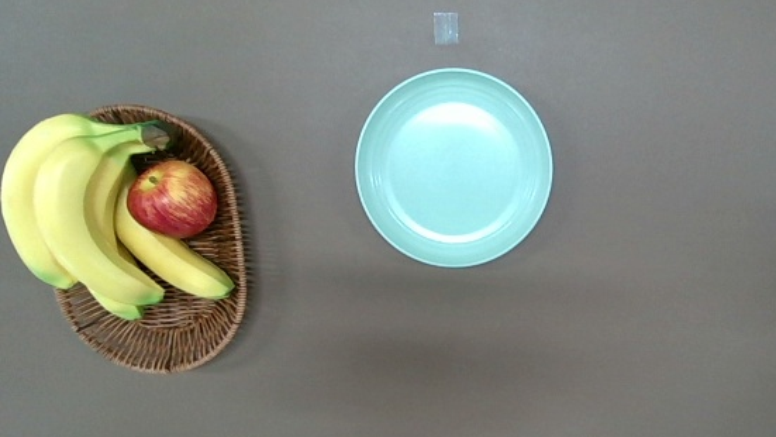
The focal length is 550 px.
Should I tell someone to clear more table space for the red-yellow apple at <173, 200> than for the plate at <455, 165>?

no

Suppose a life-size photo of the plate at <455, 165> is scaled to the real-world size of the red-yellow apple at <173, 200>. Does it get reduced?

yes

Scanning sideways across the image, starting from which edge, left or right, would the brown wicker basket at <186, 330> turn up sooner?

left

Tapping the red-yellow apple at <173, 200> on its left edge sends it which way, toward the centre or away from the centre of the image?

toward the centre

